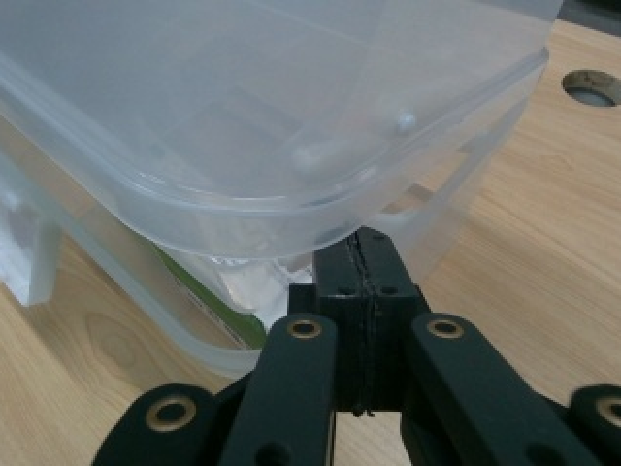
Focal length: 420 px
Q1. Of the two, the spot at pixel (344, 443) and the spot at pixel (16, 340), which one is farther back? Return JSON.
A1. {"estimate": "spot at pixel (16, 340)"}

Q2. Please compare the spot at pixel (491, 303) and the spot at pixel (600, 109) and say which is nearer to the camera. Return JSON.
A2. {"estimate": "spot at pixel (491, 303)"}

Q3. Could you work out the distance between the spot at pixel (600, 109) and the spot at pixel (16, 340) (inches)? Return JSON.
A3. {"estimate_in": 16.9}

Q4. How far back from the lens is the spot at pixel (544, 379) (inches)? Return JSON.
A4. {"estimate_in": 8.2}

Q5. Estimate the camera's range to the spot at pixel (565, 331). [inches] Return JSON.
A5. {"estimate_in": 8.8}

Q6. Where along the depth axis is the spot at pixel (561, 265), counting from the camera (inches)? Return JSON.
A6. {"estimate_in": 9.7}

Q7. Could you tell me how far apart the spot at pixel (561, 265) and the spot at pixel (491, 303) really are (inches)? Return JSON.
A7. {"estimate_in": 2.0}

